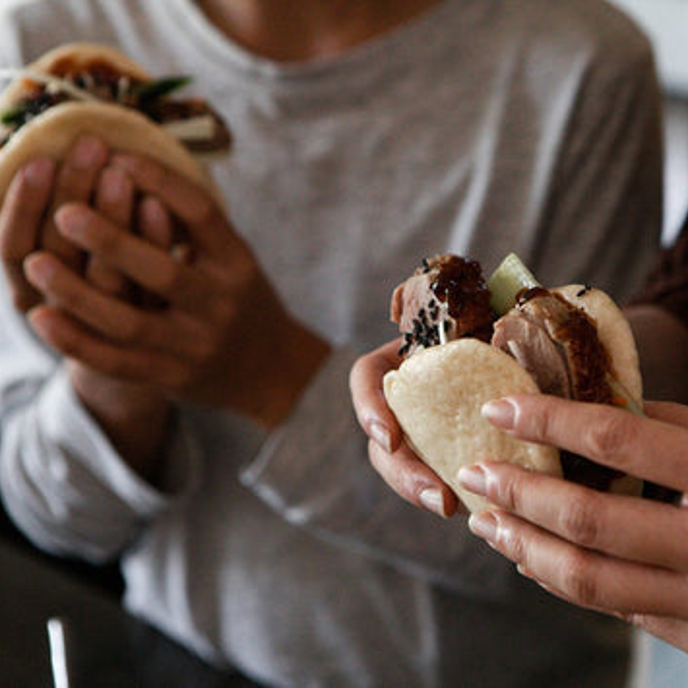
* **width (the cucumber slice at [508, 283]):** 0.6 in.
* **depth to the cucumber slice at [508, 283]:** 16.8 in.
